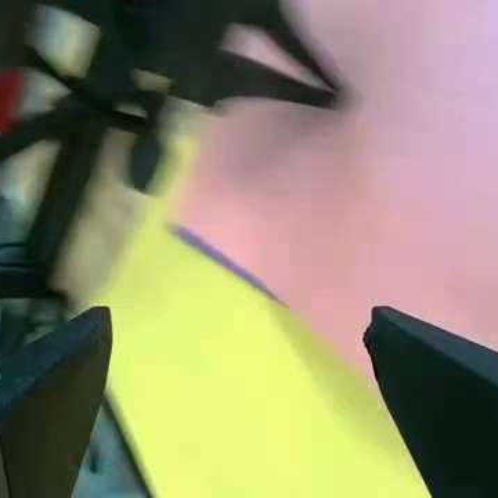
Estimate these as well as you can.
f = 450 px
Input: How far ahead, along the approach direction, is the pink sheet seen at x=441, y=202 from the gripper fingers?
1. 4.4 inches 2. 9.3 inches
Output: 1. 4.4 inches
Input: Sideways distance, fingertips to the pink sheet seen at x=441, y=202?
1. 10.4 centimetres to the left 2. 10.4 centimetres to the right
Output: 2. 10.4 centimetres to the right
